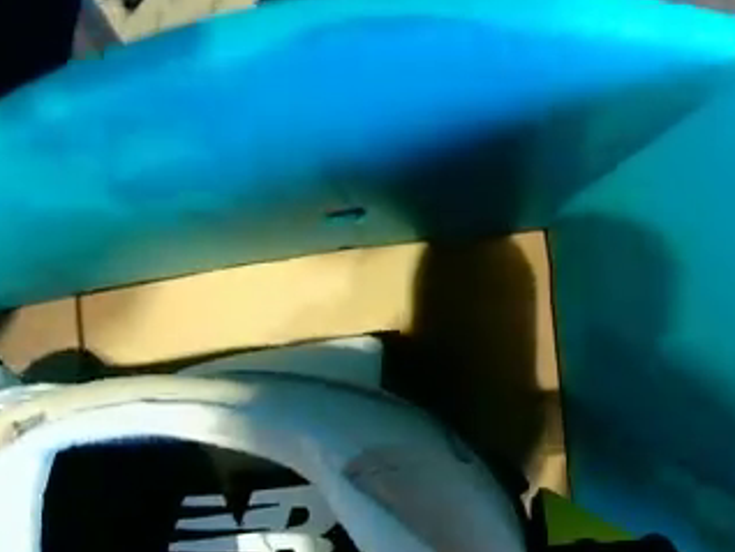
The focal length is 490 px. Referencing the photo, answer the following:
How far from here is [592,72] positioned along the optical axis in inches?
2.49

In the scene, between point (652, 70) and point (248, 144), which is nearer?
point (652, 70)

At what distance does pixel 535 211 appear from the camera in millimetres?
150

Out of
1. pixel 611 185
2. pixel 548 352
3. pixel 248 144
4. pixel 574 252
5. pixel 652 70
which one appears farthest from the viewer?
pixel 548 352

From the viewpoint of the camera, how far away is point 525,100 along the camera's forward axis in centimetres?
7.4

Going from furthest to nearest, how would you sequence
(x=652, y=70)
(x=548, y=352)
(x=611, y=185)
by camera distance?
(x=548, y=352), (x=611, y=185), (x=652, y=70)

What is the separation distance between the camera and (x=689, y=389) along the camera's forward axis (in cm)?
8.1

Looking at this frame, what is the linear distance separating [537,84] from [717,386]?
63 millimetres

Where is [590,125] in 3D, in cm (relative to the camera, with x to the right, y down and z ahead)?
(4.1, -3.0, 8.3)

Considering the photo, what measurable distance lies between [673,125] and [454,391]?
129 millimetres

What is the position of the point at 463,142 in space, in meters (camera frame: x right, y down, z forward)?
(0.018, -0.027, 0.092)

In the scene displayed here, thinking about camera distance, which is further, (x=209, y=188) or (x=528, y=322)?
(x=528, y=322)

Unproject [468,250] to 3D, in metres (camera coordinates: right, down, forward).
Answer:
(0.038, -0.010, 0.184)

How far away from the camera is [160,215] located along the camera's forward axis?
118 mm

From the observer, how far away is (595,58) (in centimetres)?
5.9

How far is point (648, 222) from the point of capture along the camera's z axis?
0.094 meters

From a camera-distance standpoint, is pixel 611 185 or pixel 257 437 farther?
pixel 611 185

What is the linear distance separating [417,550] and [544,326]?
134 millimetres

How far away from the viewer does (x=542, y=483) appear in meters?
0.172

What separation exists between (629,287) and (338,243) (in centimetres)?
10.2

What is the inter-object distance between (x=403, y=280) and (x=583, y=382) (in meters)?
0.077

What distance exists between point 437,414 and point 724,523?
0.121 m

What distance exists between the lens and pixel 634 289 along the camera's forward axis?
4.13 inches
